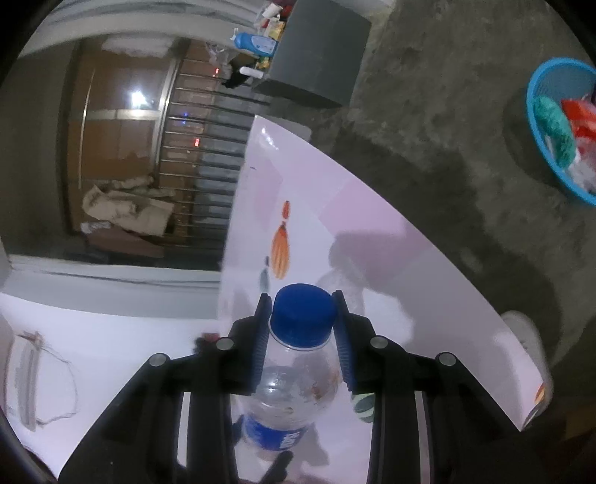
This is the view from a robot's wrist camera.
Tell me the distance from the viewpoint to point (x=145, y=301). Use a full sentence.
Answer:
In camera coordinates, point (x=145, y=301) has a depth of 119.4 cm.
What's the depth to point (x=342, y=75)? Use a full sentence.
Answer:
The camera sees point (x=342, y=75) at a depth of 80.4 cm.
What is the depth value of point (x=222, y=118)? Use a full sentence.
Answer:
The camera is separated from point (x=222, y=118) by 190.3 cm.
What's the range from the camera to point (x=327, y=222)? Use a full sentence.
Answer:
Along the camera's viewing axis, point (x=327, y=222) is 21.7 cm out.
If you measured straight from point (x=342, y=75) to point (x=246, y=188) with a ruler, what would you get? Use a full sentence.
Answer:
The distance from point (x=342, y=75) to point (x=246, y=188) is 76.9 cm.
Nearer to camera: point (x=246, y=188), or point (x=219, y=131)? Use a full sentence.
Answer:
Of the two, point (x=246, y=188) and point (x=219, y=131), the one nearest the camera is point (x=246, y=188).
